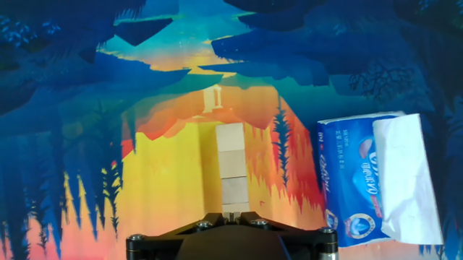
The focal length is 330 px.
For a two-finger grasp, how wide is the tan block near (232, 158)?
1.1 inches.
Find the distance between the tan block near (232, 158) and the camera.
14.1 inches.
